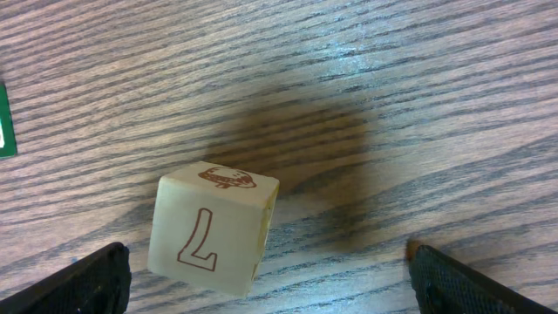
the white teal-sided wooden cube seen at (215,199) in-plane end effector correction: Left 16 millimeters; up 29 millimeters
